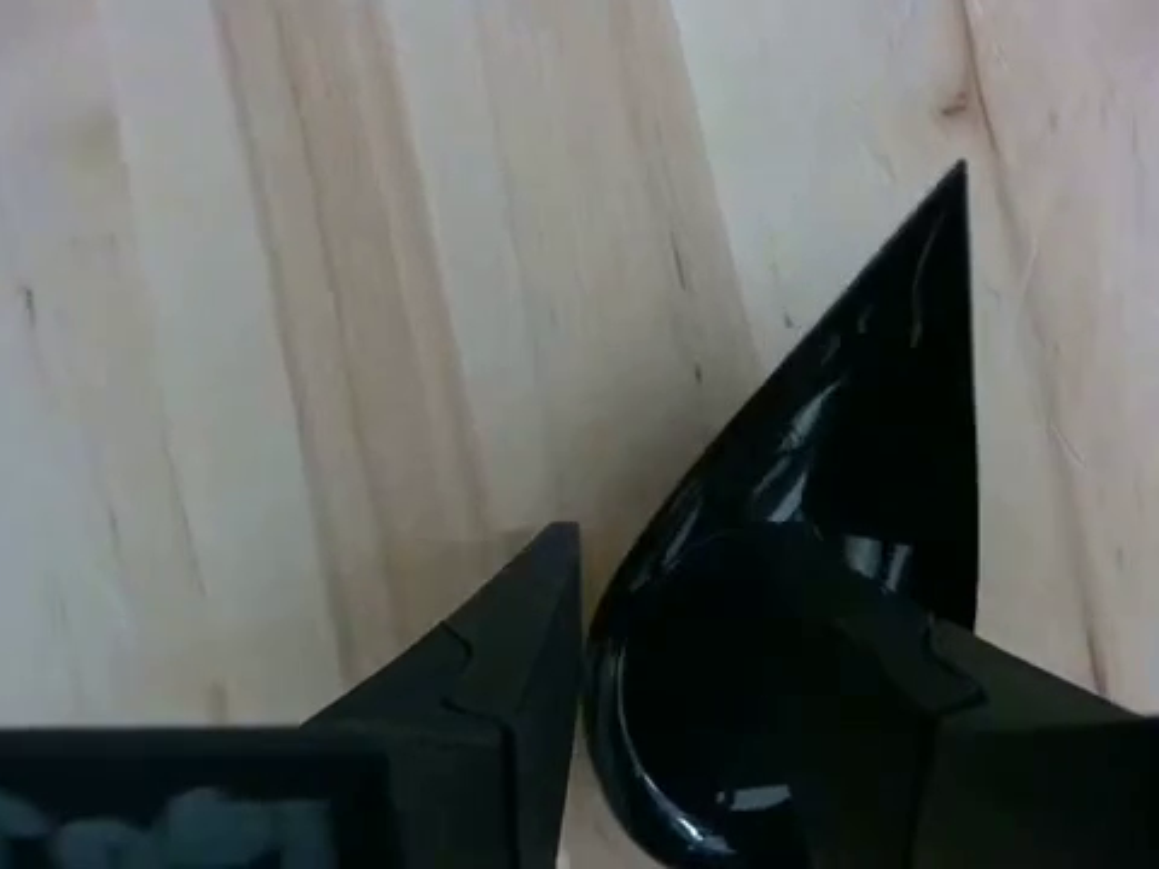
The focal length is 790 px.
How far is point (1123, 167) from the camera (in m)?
0.12
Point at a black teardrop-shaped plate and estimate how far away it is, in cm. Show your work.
Pixel: (841, 459)
Endpoints: (713, 442), (970, 627)
Size in pixels = √((970 − 713)² + (627 − 442)²) = 317 px
True size ≈ 4.5 cm
Distance from the camera = focal length × true size / size in pixels = 790 × 4.5 / 317 = 11.2 cm
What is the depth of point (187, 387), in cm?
11.8
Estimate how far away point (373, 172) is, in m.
0.12
